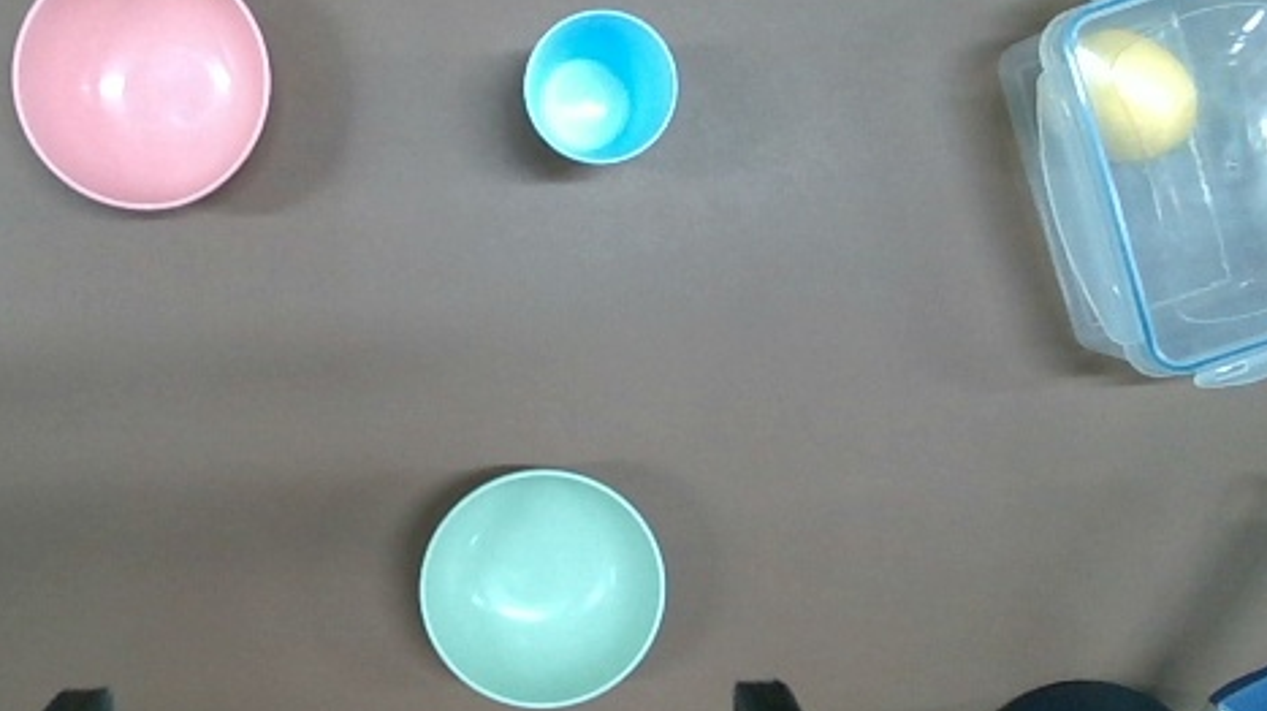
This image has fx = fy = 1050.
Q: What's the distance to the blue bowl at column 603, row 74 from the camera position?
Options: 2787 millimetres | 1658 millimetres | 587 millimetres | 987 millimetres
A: 587 millimetres
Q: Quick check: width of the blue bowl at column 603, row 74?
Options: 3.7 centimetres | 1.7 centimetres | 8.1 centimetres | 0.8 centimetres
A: 8.1 centimetres
